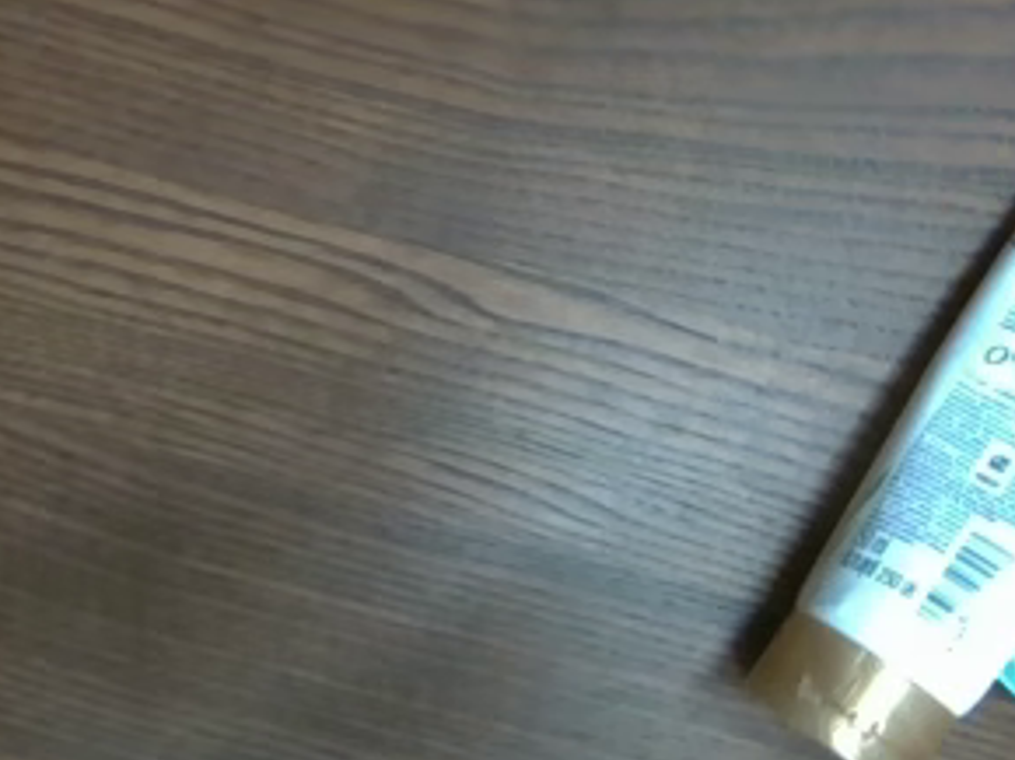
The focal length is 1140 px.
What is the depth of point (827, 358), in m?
0.316
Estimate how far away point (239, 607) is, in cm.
30.9
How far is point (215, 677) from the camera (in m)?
0.309
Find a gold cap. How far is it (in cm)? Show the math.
Location: (848, 702)
Edges: (770, 649), (933, 758)
Span in pixels = √((933 − 770)² + (758 − 649)²) = 196 px
True span ≈ 4.6 cm
Distance = focal length × true span ÷ span in pixels = 1140 × 4.6 ÷ 196 = 26.8 cm
